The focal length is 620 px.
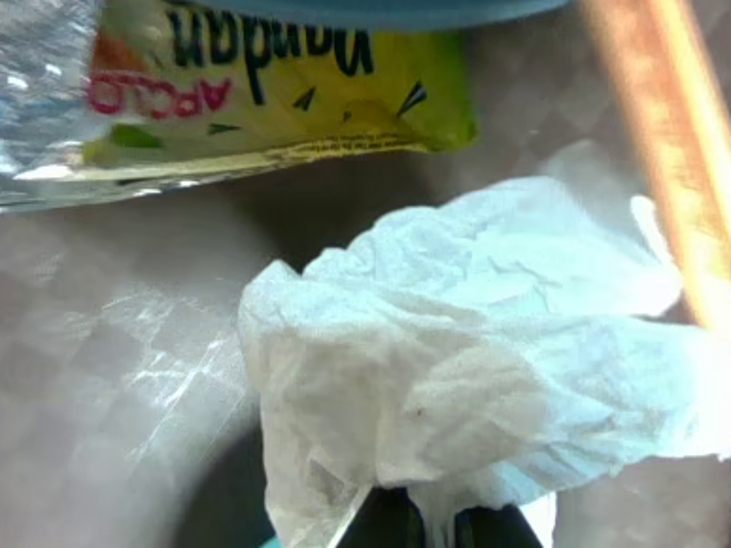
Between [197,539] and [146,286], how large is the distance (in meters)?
0.068

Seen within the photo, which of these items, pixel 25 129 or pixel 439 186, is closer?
pixel 25 129

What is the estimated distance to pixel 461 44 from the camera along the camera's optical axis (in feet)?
0.463

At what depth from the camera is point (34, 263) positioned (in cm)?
14.1

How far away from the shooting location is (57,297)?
0.143 m

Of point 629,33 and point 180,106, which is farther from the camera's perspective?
point 180,106

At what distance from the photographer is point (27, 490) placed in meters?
0.153

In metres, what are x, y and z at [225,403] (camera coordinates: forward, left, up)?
(0.155, 0.034, -0.032)

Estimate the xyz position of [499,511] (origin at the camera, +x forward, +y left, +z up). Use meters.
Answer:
(0.070, -0.016, -0.027)

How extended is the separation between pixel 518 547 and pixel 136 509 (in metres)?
0.125

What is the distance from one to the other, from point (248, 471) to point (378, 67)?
10.4 cm

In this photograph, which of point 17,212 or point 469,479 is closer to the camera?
point 469,479

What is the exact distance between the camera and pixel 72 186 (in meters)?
0.115

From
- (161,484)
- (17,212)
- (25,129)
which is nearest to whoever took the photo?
(25,129)

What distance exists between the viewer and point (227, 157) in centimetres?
11.8

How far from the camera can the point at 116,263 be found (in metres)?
0.143

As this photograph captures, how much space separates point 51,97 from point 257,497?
0.105 m

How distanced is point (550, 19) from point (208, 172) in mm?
89

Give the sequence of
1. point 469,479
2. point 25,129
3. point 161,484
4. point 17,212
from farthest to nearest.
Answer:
point 161,484 → point 17,212 → point 25,129 → point 469,479

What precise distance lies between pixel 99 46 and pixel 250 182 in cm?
4.0

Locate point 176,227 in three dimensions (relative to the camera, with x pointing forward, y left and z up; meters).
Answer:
(0.143, 0.042, 0.010)

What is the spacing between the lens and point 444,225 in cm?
12.0

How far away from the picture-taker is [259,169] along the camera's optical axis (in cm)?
12.1
